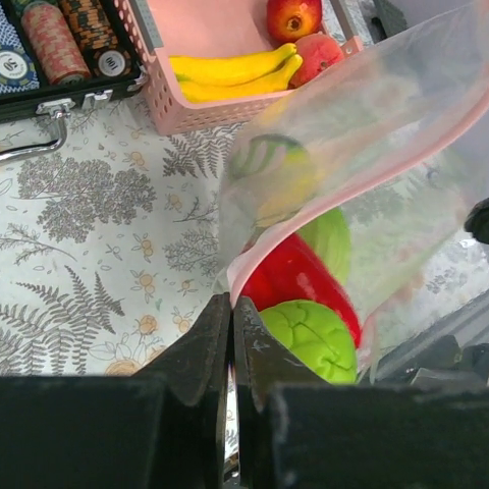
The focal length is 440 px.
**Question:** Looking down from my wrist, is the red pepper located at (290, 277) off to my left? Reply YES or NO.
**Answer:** NO

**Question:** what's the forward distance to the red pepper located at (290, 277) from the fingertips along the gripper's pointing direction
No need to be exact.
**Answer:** Around 4 cm forward.

